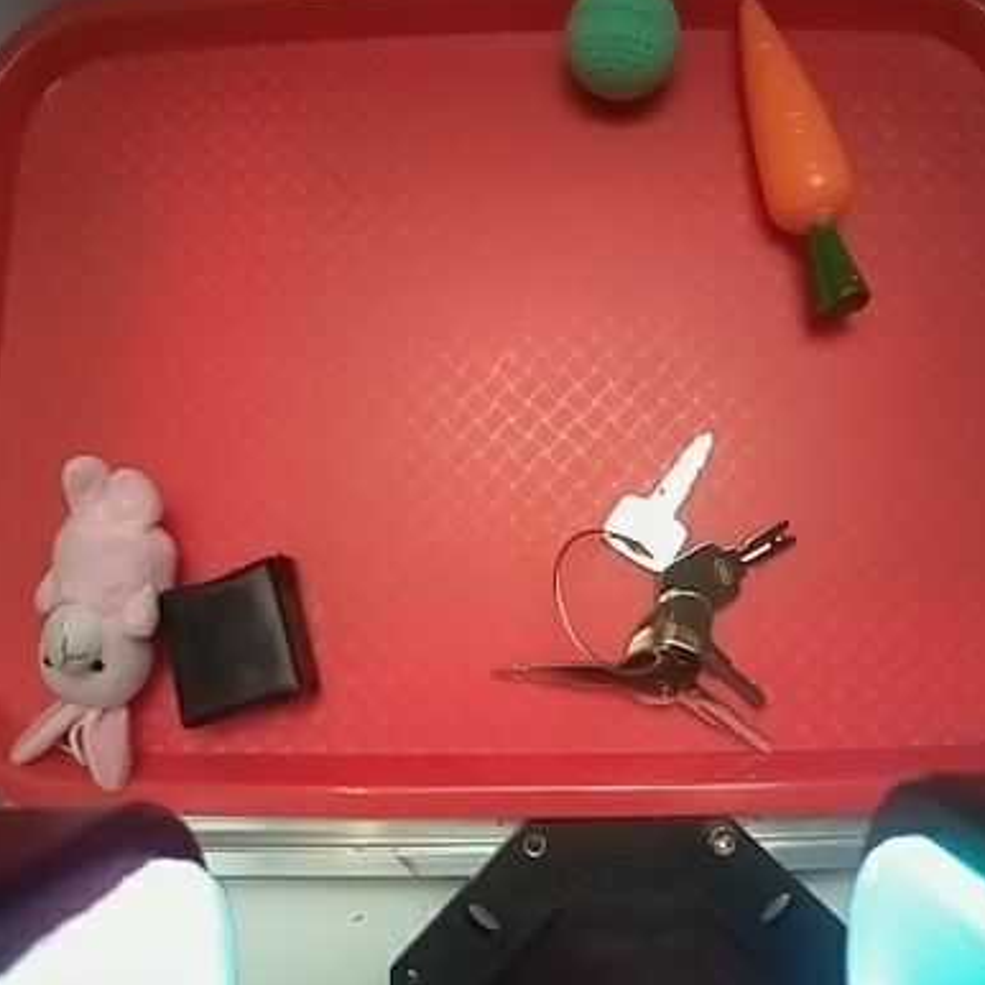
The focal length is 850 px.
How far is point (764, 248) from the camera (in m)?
0.30
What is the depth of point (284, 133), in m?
0.31
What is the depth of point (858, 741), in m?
0.29
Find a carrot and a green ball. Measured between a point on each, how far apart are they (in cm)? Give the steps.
Carrot: pixel (797, 146), depth ≈ 28.9 cm
Green ball: pixel (623, 39), depth ≈ 28.9 cm
Gap across the image ≈ 7.2 cm
Depth gap = 28.9 - 28.9 = 0.0 cm
Straight-line distance = sqrt(gap across the image^2 + depth gap^2) = sqrt(7.2^2 + 0.0^2) = 7.2 cm
